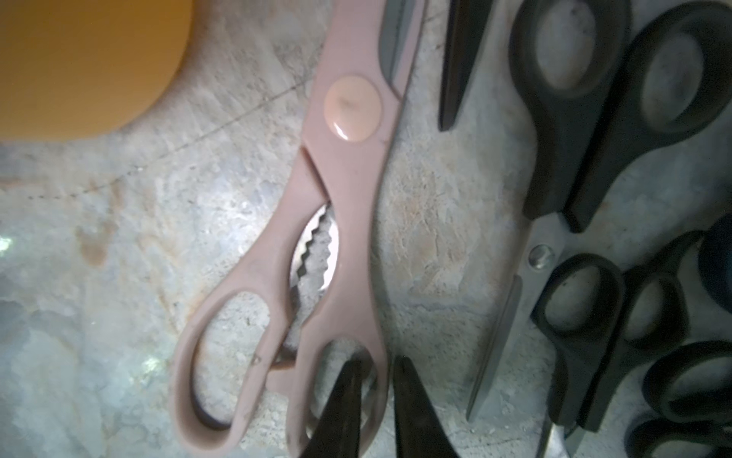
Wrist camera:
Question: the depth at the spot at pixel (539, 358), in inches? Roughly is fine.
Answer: The spot at pixel (539, 358) has a depth from the camera of 4in.

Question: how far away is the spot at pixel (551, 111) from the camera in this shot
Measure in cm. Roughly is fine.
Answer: The depth of the spot at pixel (551, 111) is 7cm.

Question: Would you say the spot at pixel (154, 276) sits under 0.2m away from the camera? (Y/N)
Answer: Y.

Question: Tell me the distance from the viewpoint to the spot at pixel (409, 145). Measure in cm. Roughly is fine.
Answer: The spot at pixel (409, 145) is at a depth of 8cm.

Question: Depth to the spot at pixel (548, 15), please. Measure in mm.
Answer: The spot at pixel (548, 15) has a depth from the camera of 76mm.

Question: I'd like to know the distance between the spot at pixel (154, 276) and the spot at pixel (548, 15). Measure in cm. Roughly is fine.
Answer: distance from the spot at pixel (154, 276) to the spot at pixel (548, 15) is roughly 15cm

